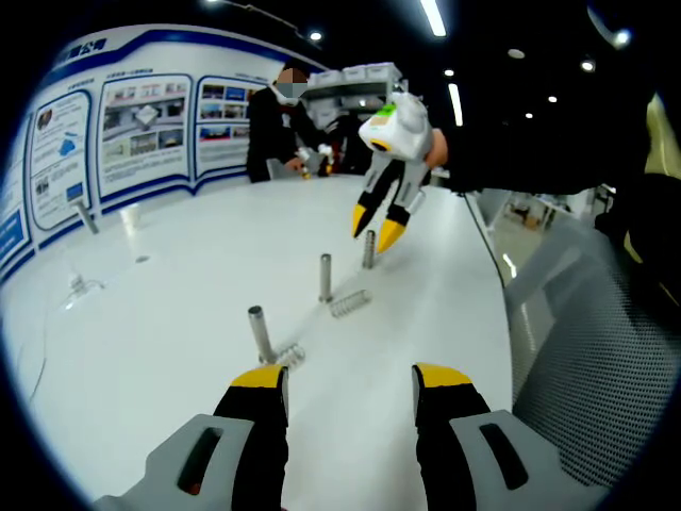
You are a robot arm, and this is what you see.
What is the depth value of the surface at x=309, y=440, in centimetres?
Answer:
11.9 cm
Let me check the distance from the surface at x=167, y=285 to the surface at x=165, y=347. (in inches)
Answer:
5.2 in
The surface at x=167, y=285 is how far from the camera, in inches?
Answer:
10.1 in
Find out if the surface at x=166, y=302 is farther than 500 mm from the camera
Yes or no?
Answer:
no
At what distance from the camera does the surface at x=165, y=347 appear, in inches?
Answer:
6.5 in
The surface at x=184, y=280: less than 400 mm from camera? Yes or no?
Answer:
yes
